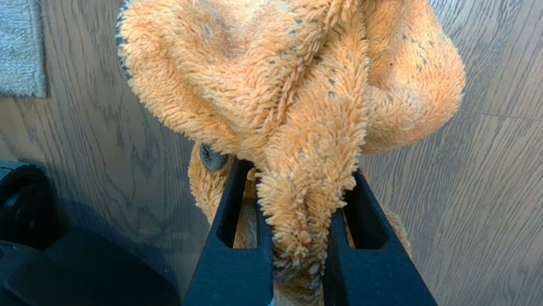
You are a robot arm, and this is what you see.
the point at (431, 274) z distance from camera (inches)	22
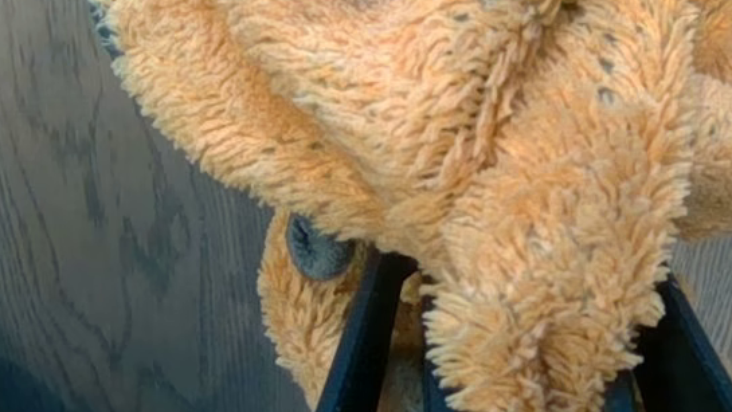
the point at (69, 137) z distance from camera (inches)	19
